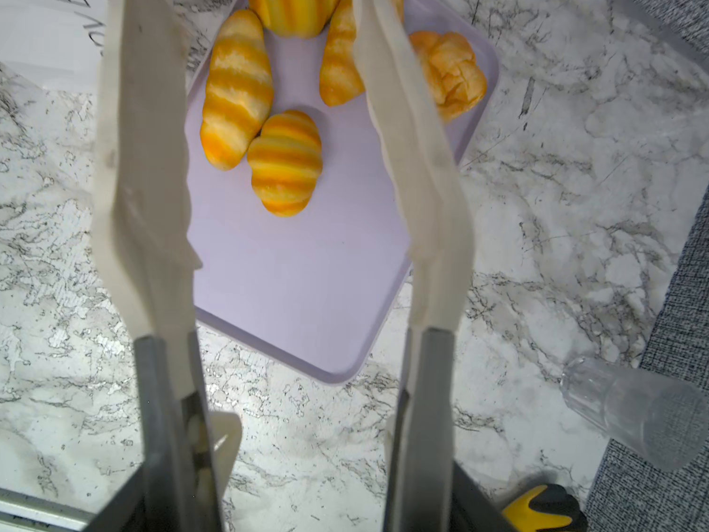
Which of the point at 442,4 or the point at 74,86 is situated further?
the point at 442,4

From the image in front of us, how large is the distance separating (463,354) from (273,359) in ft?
0.721

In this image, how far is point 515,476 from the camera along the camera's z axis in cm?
43.5

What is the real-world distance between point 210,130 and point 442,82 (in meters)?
0.219

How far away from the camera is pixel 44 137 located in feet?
0.767

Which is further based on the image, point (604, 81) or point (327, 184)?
point (604, 81)

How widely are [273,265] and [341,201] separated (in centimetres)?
9.2

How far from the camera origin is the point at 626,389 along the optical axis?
37.8 cm

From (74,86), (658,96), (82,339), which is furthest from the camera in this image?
(658,96)

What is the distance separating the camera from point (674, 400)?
370 millimetres

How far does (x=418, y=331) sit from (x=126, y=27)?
0.302ft

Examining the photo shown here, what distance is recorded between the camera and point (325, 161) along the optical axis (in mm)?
316

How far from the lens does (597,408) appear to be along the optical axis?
0.400m

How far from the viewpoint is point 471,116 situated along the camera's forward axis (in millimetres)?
363

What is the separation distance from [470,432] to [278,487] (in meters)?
0.228

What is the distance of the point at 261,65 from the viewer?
25.8 centimetres

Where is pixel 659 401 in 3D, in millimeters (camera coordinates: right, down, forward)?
(285, 120, 364)

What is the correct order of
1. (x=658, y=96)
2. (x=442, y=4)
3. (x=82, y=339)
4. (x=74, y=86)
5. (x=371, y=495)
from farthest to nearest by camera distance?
(x=658, y=96)
(x=371, y=495)
(x=442, y=4)
(x=82, y=339)
(x=74, y=86)

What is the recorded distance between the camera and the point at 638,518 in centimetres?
49.6

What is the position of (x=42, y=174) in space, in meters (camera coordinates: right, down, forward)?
(-0.278, -0.076, 0.236)

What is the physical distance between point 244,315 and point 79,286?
0.153 m

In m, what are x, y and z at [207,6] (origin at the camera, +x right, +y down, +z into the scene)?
(-0.139, -0.229, 0.268)

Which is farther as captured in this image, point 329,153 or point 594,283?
point 594,283
